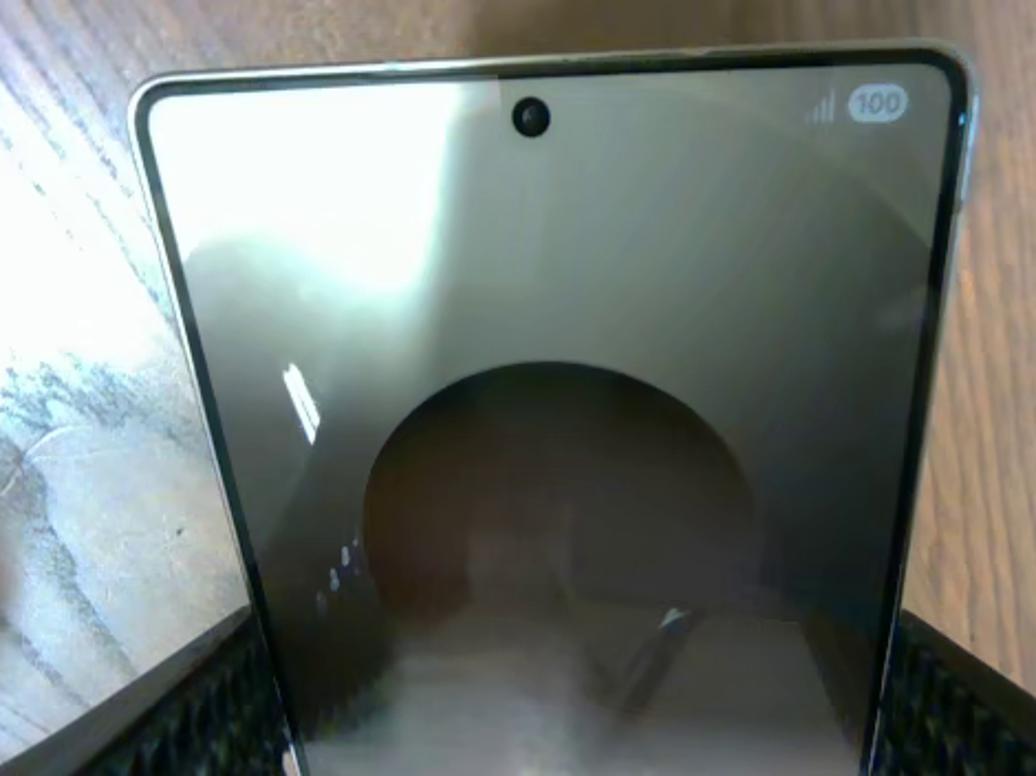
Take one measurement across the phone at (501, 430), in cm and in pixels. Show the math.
Real size ≈ 7.9 cm
Endpoints: (213, 441), (925, 415)
Size in pixels = √((925 - 213)² + (441 - 415)²) = 712 px
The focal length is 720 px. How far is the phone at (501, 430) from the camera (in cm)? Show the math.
Depth = focal length · real size / size in pixels = 720 · 7.9 / 712 = 8.0 cm
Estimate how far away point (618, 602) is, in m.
0.088
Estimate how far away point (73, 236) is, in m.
0.169
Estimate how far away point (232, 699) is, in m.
0.075
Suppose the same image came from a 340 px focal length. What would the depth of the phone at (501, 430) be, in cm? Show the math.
Depth = focal length · real size / size in pixels = 340 · 7.9 / 712 = 3.8 cm
